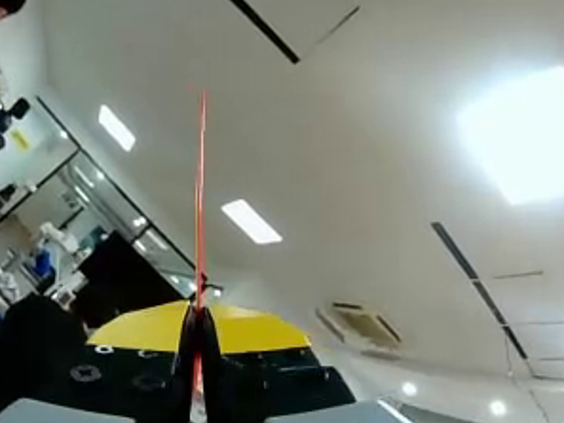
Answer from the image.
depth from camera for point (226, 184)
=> approx. 371 cm
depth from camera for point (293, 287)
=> approx. 463 cm
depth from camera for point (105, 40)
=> approx. 306 cm
